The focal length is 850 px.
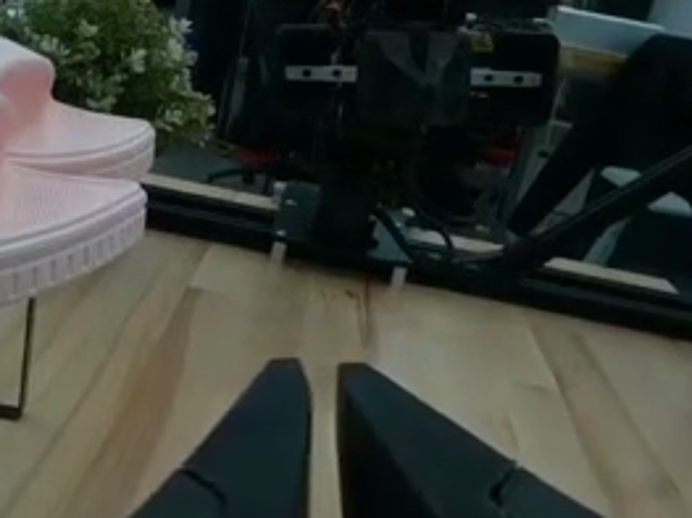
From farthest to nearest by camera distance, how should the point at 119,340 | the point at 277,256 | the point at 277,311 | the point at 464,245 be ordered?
the point at 464,245 → the point at 277,256 → the point at 277,311 → the point at 119,340

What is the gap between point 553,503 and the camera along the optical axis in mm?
71

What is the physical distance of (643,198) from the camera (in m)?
0.758

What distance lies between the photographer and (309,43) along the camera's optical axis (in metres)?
0.582

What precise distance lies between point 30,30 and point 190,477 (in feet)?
1.863

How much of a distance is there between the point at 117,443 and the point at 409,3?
35.1cm

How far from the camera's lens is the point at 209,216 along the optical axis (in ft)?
2.581

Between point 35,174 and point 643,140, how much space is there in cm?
232.1

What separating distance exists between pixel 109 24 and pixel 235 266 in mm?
232

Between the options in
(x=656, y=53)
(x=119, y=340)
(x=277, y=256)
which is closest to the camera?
(x=119, y=340)

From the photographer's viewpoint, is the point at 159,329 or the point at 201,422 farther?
the point at 159,329

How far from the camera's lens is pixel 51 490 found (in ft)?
1.248

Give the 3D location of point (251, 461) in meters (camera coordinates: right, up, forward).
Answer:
(-0.009, -0.018, 0.076)

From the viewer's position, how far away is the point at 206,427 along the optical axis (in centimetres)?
46.6

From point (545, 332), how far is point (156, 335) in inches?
13.44

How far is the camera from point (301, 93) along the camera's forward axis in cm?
59.8

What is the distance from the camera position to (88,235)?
22.1 cm

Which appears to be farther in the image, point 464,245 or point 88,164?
point 464,245

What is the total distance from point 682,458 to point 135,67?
44.7cm

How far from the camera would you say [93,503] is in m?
0.380

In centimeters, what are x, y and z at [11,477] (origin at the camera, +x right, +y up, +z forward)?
(-15.7, -10.3, 38.3)

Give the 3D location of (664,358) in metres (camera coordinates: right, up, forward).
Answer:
(0.260, -0.083, 0.739)

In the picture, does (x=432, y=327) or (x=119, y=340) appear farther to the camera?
(x=432, y=327)
